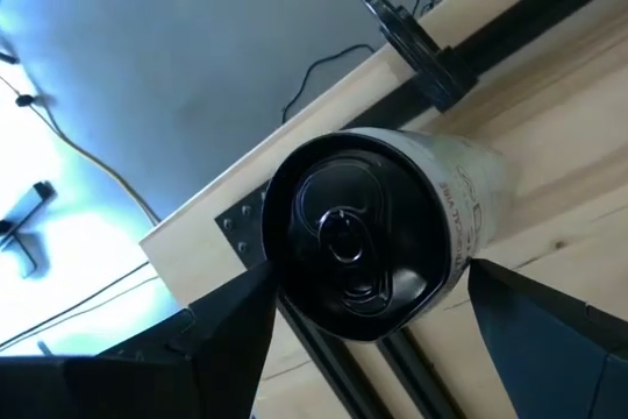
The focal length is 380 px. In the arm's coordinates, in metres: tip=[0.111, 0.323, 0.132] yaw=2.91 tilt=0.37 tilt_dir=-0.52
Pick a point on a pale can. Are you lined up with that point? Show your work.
Pale can: at (369, 233)
Where the gripper would land: (378, 278)
Offset right in the picture: about 0.000 m
Offset up in the picture: about 0.016 m
Picture right, in the arm's axes = (cos(yaw), sin(yaw)) = (cos(2.91), sin(2.91)) = (-0.973, 0.230)
Picture up, in the arm's axes = (-sin(yaw), cos(yaw)) = (-0.230, -0.973)
Move = offset right * picture right + offset up * picture up = 0.000 * (-0.973, 0.230) + 0.016 * (-0.230, -0.973) = (-0.004, -0.016) m
Goal = tip + move = (0.111, 0.323) + (-0.004, -0.016) = (0.107, 0.307) m
Distance to move = sqrt((-0.004)^2 + (-0.016)^2) = 0.016 m
Lined up (within 0.02 m)? 0.016 < 0.02, so yes
